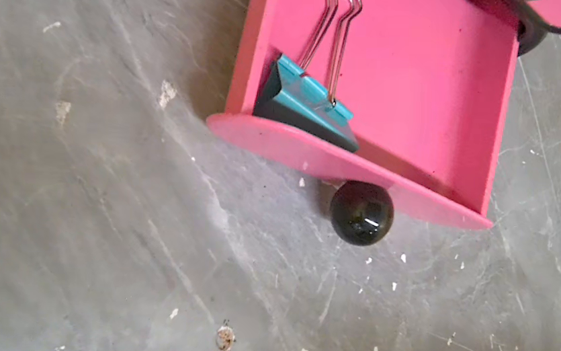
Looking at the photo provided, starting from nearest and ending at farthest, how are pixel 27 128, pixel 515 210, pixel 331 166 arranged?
pixel 27 128 < pixel 331 166 < pixel 515 210

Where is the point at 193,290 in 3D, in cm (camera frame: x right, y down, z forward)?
(-3.9, 4.8, 19.1)

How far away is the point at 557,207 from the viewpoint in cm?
42.0

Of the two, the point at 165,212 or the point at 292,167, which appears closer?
the point at 165,212

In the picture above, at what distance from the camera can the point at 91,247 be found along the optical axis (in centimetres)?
16.5

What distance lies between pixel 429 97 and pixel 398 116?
0.102 ft

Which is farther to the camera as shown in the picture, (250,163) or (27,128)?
(250,163)

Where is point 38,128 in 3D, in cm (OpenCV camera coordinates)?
(-8.8, -1.6, 15.7)

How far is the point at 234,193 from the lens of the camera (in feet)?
0.683

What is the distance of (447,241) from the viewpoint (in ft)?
1.024

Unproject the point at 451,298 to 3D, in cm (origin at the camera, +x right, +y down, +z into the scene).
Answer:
(11.5, 8.0, 31.3)

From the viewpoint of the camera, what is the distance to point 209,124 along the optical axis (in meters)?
0.186

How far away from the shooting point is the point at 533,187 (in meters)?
0.395

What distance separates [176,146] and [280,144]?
0.045m

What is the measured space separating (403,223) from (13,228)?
0.710 ft

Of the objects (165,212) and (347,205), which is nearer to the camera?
(165,212)

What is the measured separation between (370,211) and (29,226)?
0.475ft

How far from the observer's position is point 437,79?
0.956ft

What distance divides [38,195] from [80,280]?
0.033 m

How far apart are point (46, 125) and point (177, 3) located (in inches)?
2.99

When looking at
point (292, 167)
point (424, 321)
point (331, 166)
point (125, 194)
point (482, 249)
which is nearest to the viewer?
point (125, 194)

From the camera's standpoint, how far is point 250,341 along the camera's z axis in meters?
0.207

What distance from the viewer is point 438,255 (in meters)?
0.306
